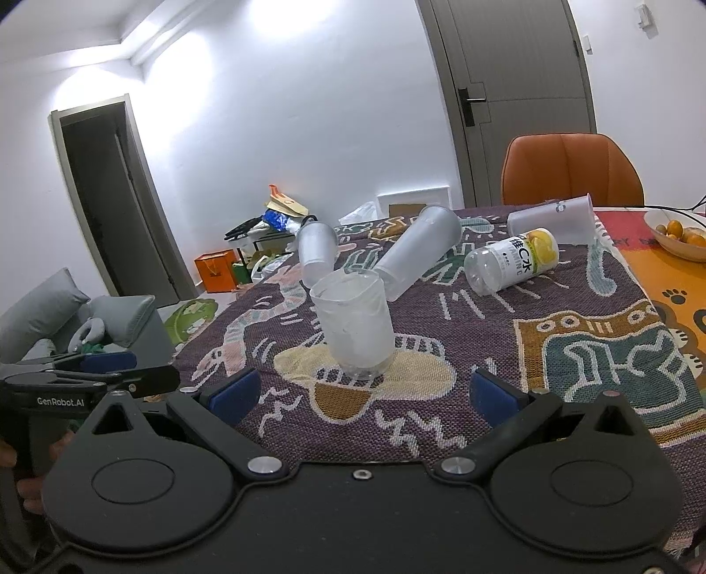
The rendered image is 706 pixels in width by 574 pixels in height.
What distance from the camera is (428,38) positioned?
4.674ft

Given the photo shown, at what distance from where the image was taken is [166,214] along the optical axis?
8.147ft

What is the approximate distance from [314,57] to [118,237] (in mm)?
2398

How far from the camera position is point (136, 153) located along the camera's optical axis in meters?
2.17

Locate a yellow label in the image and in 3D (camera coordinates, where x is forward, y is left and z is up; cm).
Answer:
(514, 261), at (38.4, -19.4, 4.0)

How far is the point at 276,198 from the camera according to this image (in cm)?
215.4

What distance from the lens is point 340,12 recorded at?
4.785ft

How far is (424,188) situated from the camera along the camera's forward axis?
1.91 metres

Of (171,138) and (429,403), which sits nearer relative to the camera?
(429,403)

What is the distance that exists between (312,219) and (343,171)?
38.0 cm

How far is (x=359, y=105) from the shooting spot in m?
1.76

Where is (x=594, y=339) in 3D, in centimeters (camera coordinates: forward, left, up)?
(27.8, -24.3, -4.9)

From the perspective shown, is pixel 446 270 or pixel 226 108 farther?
pixel 226 108

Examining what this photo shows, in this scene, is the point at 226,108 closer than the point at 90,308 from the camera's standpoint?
No

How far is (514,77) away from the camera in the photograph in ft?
4.57

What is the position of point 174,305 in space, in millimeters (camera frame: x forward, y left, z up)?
(2764, 1771, -121)

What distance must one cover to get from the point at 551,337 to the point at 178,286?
3.13m

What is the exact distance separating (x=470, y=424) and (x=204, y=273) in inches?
113.43
